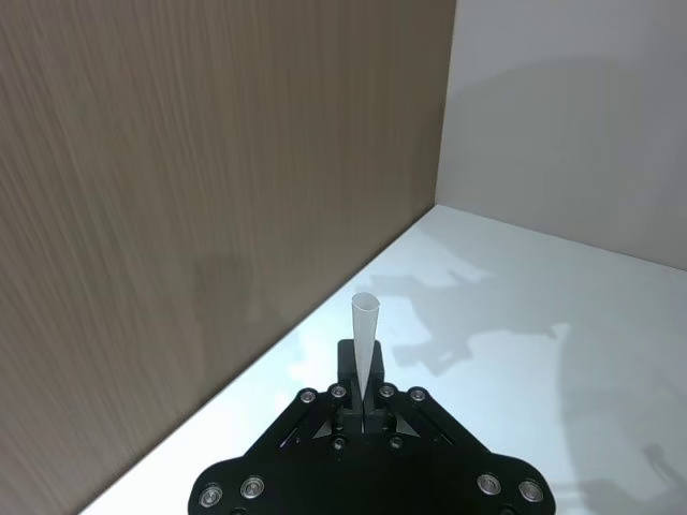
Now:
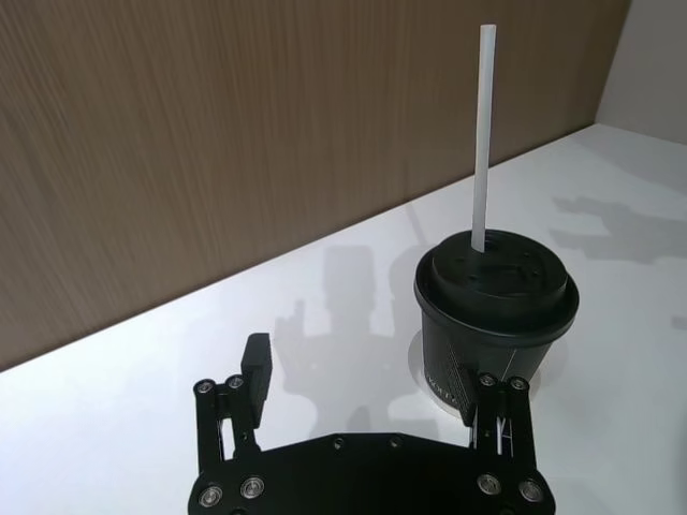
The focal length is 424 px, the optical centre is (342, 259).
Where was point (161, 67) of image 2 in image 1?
out of view
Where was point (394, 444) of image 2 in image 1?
on the gripper
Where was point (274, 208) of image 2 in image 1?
[133, 428]
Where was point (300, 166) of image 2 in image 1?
[155, 376]
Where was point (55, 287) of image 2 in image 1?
out of view
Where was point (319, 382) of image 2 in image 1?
out of view
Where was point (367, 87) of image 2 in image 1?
[215, 275]
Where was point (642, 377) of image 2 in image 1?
out of view
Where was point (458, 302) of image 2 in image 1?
out of view
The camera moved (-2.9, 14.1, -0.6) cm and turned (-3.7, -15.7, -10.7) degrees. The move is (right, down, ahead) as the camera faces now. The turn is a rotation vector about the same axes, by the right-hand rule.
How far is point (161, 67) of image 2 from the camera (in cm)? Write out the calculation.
Match in image 1: out of view, so can't triangulate
Depth by eye ≈ 29.0 cm
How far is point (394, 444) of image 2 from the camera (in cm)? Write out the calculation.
Match in image 1: it moves with the camera, so can't triangulate
Depth by eye ≈ 13.3 cm
